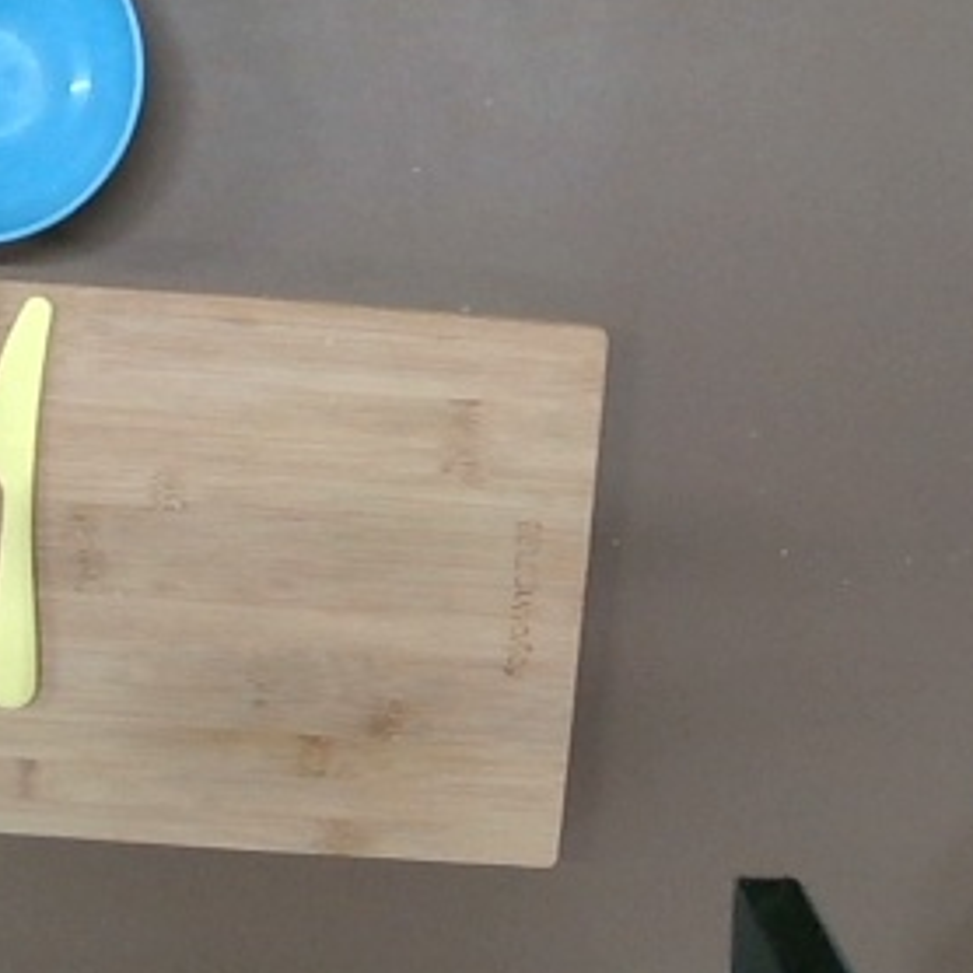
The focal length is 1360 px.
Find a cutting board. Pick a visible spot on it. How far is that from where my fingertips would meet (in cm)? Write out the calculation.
Where the fingertips would meet: at (335, 909), depth ≈ 16.4 cm
Cutting board: at (313, 512), depth ≈ 56.9 cm
Forward = object depth - fingertip depth = 56.9 - 16.4 = 40.5 cm
Right of the fingertips ≈ -3.5 cm
Down from the fingertips ≈ -1.4 cm
Distance = sqrt(forward^2 + right^2 + down^2) = sqrt(40.5^2 + (-3.5)^2 + (-1.4)^2) = 40.7 cm
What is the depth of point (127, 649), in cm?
57.5
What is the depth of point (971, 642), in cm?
59.9
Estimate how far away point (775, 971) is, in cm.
12.9
